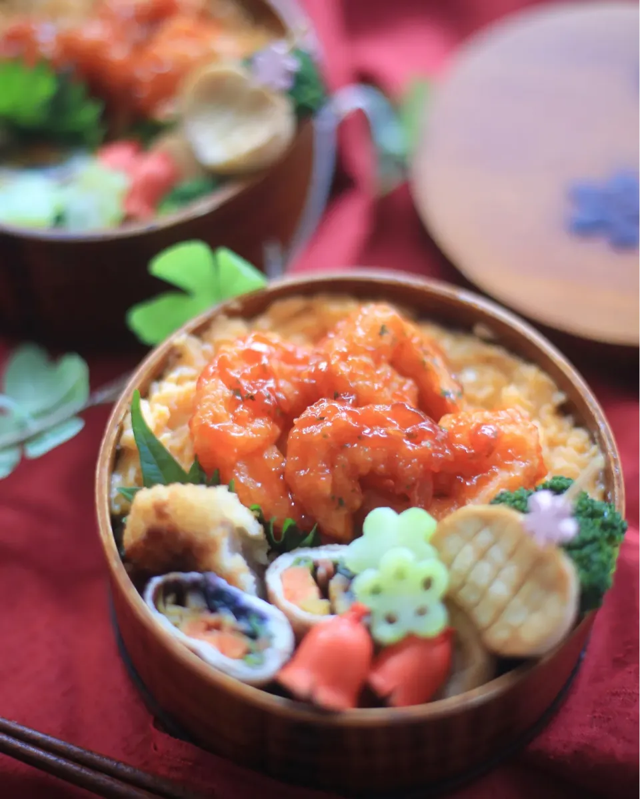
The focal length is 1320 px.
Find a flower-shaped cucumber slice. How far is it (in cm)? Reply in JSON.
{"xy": [403, 596], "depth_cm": 31.5}
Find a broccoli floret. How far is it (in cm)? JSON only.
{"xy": [587, 539], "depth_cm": 32.0}
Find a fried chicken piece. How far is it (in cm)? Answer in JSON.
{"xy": [195, 534], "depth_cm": 33.4}
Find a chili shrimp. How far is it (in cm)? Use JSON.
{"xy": [252, 417], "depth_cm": 36.2}
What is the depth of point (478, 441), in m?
0.359
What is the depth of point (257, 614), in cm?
32.4
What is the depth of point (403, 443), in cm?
35.2
